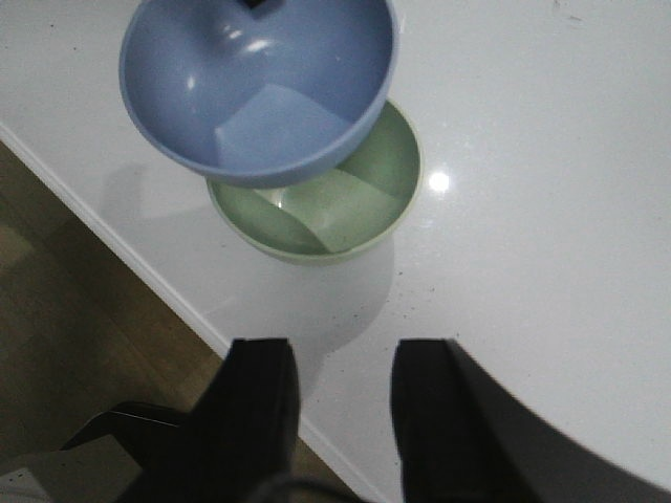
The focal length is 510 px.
Need depth of point (60, 261) from the camera. Answer in m. Answer in JSON.
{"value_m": 1.145}
Estimate how far from the lens point (561, 79) is. Answer in m. Answer in JSON.
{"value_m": 0.421}
How far would I have to move to get from point (295, 386) to point (561, 79) in a straight line? Answer in m. Answer in JSON.
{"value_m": 0.400}
please estimate depth for point (132, 333)
Answer in m. Answer in JSON.
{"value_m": 1.076}
How far is it from point (60, 261) over to point (602, 468)? Answer in m. Answer in JSON.
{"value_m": 1.247}
From the camera's point of view, is point (77, 282) or point (470, 68) farther away? Answer in JSON.
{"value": "point (77, 282)"}
